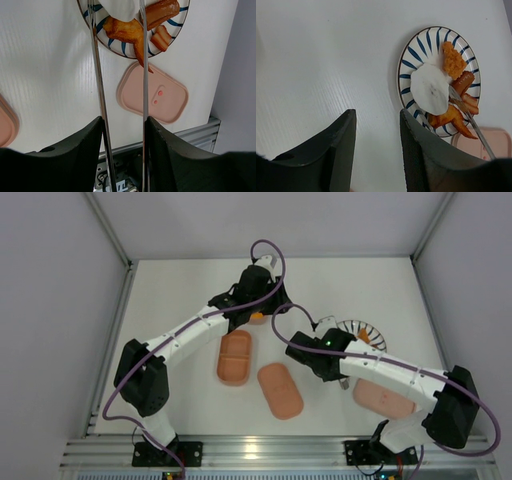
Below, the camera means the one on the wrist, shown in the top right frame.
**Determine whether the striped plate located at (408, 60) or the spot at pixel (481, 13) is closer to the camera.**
That would be the striped plate located at (408, 60).

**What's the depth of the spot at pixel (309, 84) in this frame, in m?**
I'd estimate 0.310 m.

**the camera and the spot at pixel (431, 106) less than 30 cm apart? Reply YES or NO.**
NO.

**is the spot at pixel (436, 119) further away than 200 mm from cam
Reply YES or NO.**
YES.

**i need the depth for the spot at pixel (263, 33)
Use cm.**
It's 28.0 cm away.

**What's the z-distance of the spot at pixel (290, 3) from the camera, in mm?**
Roughly 297 mm from the viewpoint.

